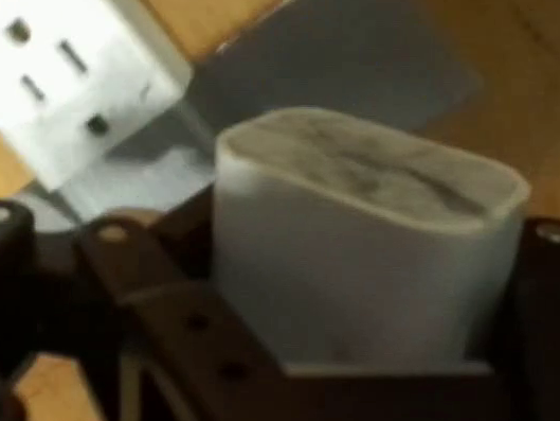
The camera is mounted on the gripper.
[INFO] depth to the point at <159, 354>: 88 millimetres
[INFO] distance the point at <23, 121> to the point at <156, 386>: 108 millimetres
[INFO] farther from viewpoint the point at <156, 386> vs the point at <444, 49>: the point at <444, 49>
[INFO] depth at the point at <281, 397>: 82 millimetres
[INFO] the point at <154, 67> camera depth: 175 millimetres
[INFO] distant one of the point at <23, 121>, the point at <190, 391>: the point at <23, 121>
